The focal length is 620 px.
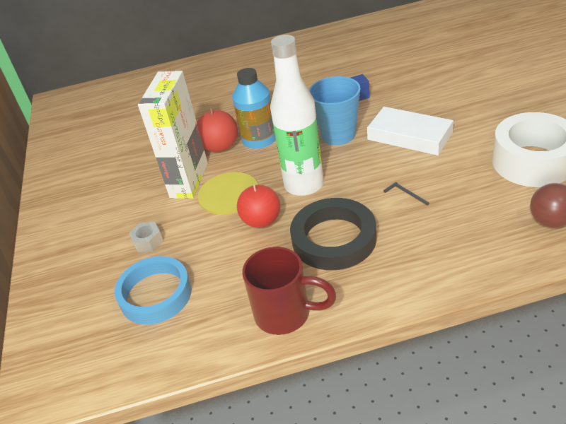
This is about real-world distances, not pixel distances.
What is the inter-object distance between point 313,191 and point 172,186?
211 mm

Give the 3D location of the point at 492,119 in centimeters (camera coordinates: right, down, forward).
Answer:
(33.0, -14.6, 97.8)

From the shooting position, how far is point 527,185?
0.853 meters

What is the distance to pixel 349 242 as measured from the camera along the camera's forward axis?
0.788 meters

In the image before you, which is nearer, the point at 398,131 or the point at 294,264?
the point at 294,264

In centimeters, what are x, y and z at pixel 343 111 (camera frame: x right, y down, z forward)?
(9.1, -15.1, 93.2)

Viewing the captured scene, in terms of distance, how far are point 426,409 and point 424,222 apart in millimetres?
629

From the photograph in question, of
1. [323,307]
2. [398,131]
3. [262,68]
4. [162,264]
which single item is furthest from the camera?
[262,68]

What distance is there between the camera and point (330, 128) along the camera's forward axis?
0.960m

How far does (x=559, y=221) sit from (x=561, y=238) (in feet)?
0.092

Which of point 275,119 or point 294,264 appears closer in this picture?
point 294,264

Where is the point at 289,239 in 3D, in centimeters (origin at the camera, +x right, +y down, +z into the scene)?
(0.8, 3.7, 84.1)

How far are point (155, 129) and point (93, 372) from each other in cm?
33.2

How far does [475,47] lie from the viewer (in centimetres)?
114.9

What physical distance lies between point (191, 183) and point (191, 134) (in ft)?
0.237

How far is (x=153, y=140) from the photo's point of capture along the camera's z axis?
34.20 inches

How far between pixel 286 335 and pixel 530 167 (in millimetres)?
401

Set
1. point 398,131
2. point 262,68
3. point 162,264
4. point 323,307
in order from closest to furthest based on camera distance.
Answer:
1. point 323,307
2. point 162,264
3. point 398,131
4. point 262,68

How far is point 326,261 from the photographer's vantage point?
2.553 ft

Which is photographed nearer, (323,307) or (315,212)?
(323,307)

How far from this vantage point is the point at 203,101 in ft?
3.735

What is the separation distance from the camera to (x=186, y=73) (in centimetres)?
122.5

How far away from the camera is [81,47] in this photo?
3.971ft
